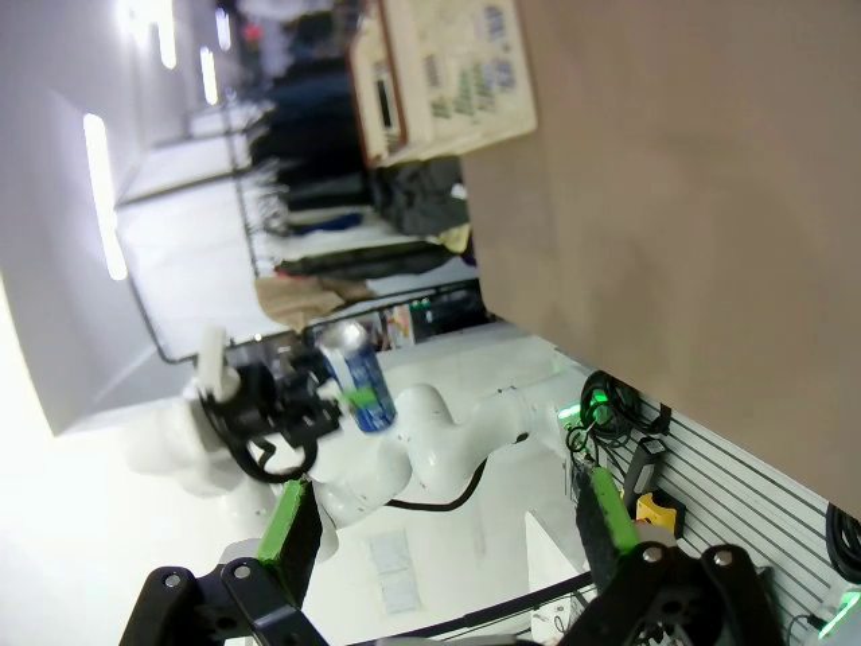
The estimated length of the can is 0.131 m.
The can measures 0.045 m across.
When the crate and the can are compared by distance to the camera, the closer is the can.
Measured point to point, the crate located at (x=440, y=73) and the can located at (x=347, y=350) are 0.393 m apart.
